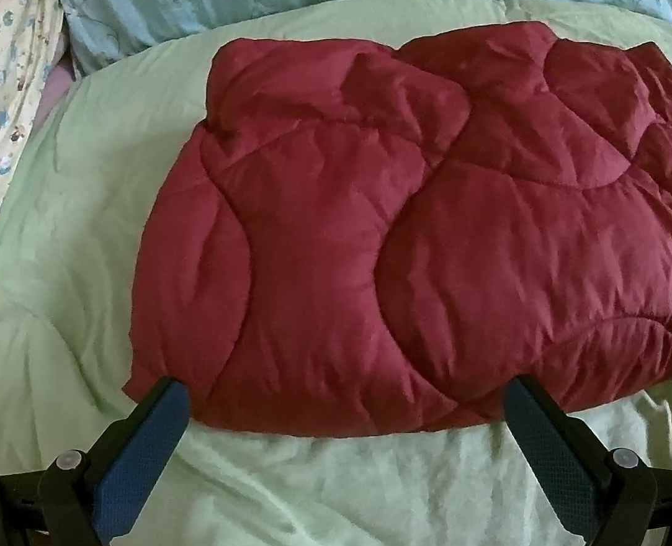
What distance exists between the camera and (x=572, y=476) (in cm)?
6.4

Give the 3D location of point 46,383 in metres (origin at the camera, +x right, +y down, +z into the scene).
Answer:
(-0.282, 0.111, 0.290)

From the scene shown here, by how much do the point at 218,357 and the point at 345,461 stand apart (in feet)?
0.378

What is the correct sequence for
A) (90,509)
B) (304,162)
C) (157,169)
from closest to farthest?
(90,509)
(304,162)
(157,169)

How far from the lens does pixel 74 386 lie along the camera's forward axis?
286mm

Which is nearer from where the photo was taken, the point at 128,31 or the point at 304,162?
the point at 304,162

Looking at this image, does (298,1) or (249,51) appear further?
(298,1)

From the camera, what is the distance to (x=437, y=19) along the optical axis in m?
0.485

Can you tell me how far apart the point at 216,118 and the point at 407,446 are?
0.965ft

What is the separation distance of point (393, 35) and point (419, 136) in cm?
34.6

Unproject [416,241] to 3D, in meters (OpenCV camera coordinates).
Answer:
(0.043, -0.017, 0.206)

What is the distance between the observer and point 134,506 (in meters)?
0.070

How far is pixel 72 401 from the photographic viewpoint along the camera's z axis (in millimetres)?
279

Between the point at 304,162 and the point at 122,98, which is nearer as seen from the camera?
the point at 304,162

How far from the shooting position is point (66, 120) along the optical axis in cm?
55.0

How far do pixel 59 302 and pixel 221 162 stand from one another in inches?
10.30

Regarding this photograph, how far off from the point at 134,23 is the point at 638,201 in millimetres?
817

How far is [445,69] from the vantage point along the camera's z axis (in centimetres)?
29.2

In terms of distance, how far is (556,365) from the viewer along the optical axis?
6.67 inches

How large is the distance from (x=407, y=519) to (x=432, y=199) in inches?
8.17

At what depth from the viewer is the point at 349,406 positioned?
19.6 cm

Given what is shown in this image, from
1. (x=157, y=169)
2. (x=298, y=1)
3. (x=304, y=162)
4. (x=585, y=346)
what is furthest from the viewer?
(x=298, y=1)

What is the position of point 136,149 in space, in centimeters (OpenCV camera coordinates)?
(-27.2, -16.5, 46.0)
